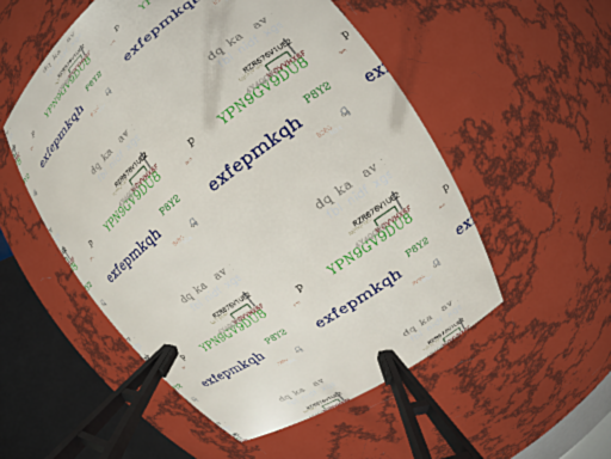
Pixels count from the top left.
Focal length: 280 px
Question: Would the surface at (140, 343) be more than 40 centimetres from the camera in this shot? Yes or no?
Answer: No

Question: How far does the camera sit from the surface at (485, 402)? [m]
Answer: 0.166 metres

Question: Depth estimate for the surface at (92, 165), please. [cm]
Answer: 12.1 centimetres

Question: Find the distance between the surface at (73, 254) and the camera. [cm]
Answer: 13.3 centimetres

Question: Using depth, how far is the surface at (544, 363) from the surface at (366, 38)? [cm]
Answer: 27.2 centimetres

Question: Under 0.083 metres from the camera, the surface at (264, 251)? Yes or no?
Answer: No

